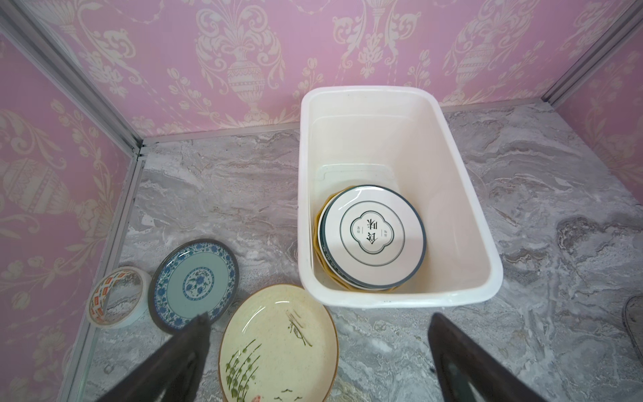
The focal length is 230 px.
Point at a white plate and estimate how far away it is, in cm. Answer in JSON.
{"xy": [372, 236], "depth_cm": 40.4}
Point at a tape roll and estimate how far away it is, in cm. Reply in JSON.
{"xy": [116, 295], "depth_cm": 39.7}
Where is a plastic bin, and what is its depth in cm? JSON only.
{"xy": [382, 139], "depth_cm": 48.2}
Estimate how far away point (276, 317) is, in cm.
38.2
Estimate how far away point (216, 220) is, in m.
0.470
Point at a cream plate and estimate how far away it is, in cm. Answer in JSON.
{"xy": [278, 347], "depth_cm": 36.1}
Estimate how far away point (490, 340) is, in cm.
37.5
